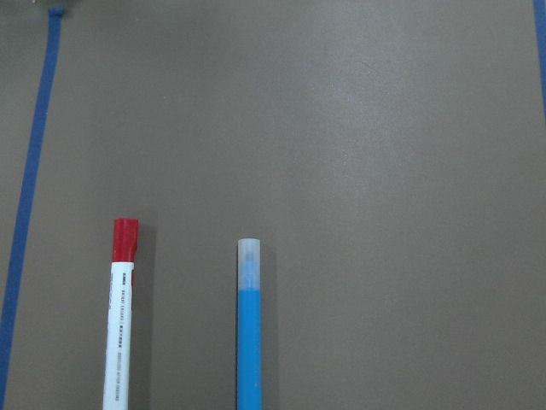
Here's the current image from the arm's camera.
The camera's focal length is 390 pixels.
camera to the surface at column 35, row 43 longer than camera to the surface at column 162, row 312?
A) Yes
B) No
A)
Which of these is closer to the viewer: the surface at column 517, row 383 or the surface at column 421, row 89?
A) the surface at column 517, row 383
B) the surface at column 421, row 89
A)
How far are the surface at column 517, row 383 and the surface at column 83, row 208 from each other?
A) 58.6 inches
B) 13.0 inches
C) 21.5 inches
D) 35.5 inches
B)
I'd like the distance from the camera to the surface at column 83, row 208.
A) 6.2 inches
B) 11.5 inches
B)
Please tell me the depth of the surface at column 209, row 396 as seen from the camera.
A) 15.1 inches
B) 10.5 inches
C) 7.2 inches
B)
